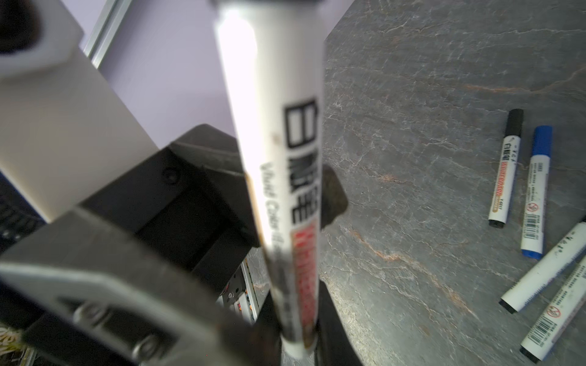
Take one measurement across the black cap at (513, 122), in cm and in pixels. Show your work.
Physical size ~ 3.3 cm
Edges: (512, 135), (516, 108)
Size in pixels = sqrt((516 - 512)**2 + (135 - 108)**2) = 27 px
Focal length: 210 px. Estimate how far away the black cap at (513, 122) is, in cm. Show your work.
Distance from the camera = focal length * physical size / size in pixels = 210 * 3.3 / 27 = 25.7 cm
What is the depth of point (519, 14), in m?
0.29
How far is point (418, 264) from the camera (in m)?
0.27
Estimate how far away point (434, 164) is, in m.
0.30
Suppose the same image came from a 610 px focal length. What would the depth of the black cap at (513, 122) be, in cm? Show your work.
Distance from the camera = focal length * physical size / size in pixels = 610 * 3.3 / 27 = 74.6 cm
